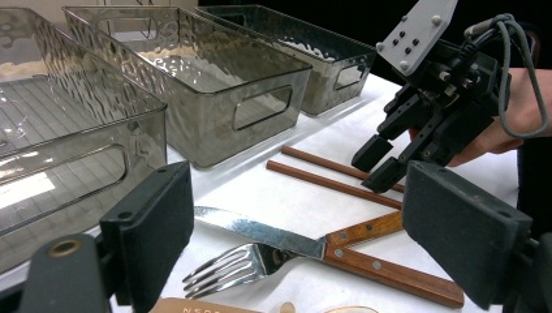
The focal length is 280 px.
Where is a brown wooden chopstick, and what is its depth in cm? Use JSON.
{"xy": [327, 163], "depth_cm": 29.5}
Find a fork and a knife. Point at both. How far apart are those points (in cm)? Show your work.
Fork: at (250, 262), depth ≈ 17.5 cm
Knife: at (327, 249), depth ≈ 19.4 cm
Difference in the image plane ≈ 5.1 cm
Depth difference = 19.4 - 17.5 = 1.9 cm
Straight-line distance = √(difference in the image plane² + depth difference²) = √(5.1² + 1.9²) = 5.4 cm
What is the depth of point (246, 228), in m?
0.198
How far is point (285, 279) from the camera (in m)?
0.187
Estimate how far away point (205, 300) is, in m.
0.167
